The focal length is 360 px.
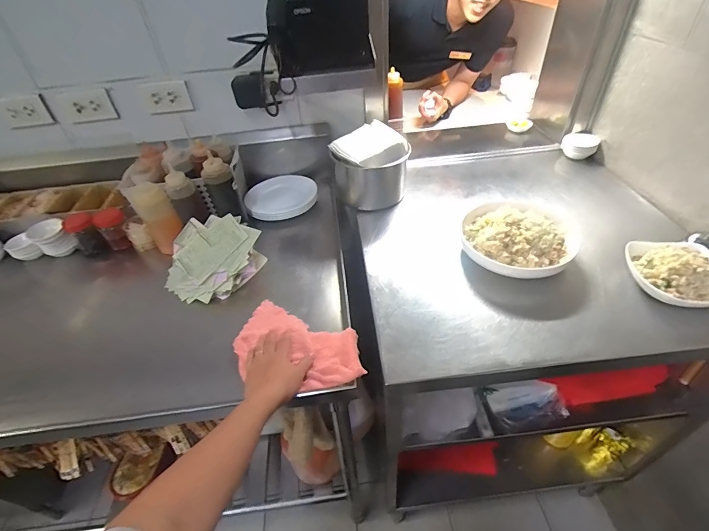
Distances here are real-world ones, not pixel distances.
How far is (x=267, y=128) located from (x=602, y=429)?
1261mm

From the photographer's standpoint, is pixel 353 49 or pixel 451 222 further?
pixel 451 222

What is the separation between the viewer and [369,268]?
0.74m

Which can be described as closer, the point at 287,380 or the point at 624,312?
the point at 287,380

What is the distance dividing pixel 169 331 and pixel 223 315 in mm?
138

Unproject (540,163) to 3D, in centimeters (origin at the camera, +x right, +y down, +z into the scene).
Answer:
(54.2, -29.8, 106.4)

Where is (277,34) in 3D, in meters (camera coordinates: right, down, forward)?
(-0.135, -0.404, 0.637)

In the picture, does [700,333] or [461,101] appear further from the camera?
[461,101]

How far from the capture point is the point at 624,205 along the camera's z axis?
34.96 inches

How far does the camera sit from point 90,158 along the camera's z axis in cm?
100.1

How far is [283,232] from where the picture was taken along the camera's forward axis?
37.73 inches

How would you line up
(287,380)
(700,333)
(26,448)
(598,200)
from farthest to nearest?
(598,200) → (26,448) → (700,333) → (287,380)

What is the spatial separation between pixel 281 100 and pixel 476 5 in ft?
2.18

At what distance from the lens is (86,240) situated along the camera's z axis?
2.916 feet

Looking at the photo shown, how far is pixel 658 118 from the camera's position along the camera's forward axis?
0.82 meters

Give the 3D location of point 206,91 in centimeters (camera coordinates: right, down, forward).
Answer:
(-38.2, -45.2, 94.5)

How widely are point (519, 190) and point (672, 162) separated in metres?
0.31

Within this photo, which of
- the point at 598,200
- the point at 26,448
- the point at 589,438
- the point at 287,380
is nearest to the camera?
the point at 287,380

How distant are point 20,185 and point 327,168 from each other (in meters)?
0.93

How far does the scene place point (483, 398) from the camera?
884mm

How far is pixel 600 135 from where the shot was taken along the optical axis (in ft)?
3.24

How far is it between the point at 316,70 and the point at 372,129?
24.1 centimetres

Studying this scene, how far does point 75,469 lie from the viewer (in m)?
0.67
